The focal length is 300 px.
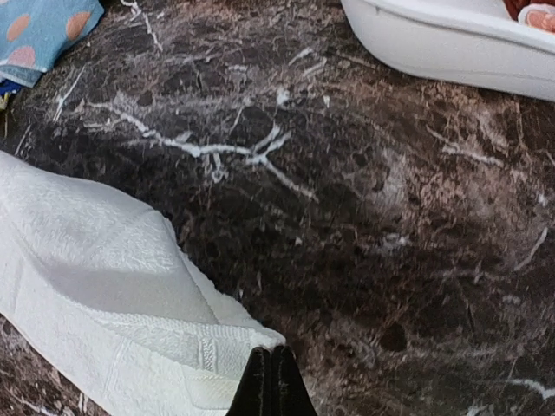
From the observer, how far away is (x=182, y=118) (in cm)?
20.7

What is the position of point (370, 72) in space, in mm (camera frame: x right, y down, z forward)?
(73, -98, 189)

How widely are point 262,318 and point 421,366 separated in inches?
3.83

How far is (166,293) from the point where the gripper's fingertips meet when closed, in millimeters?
76

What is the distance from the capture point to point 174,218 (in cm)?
18.7

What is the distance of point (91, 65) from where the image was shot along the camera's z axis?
10.00 inches

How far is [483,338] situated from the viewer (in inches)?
5.22

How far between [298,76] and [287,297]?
0.150 metres

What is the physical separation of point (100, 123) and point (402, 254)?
256mm

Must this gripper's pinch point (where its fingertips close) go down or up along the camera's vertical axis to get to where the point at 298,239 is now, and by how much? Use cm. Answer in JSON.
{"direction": "up", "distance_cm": 3.4}

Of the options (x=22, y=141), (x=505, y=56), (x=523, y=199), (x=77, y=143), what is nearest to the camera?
(x=505, y=56)

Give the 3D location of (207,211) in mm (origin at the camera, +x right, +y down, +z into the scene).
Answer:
(-39, 2, 184)

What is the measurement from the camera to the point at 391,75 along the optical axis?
0.608 feet

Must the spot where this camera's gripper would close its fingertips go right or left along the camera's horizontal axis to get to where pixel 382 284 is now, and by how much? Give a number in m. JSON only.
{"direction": "right", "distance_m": 0.063}

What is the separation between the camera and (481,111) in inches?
6.55

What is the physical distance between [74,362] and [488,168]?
0.327 metres

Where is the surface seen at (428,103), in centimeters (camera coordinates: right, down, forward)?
(10.9, -7.2, 17.5)

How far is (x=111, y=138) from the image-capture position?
21.7 cm

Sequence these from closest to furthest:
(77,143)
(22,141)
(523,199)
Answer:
(523,199), (77,143), (22,141)

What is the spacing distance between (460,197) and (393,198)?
45 mm

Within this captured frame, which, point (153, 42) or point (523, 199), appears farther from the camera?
point (153, 42)

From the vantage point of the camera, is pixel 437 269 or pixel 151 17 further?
pixel 151 17

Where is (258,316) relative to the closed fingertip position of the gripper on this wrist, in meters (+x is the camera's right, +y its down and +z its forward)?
(-0.006, 0.010, 0.068)

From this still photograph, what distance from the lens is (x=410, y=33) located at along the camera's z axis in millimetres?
127

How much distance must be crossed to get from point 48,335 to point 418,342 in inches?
10.43

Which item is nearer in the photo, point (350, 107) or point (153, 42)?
point (350, 107)

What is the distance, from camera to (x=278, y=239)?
0.562ft
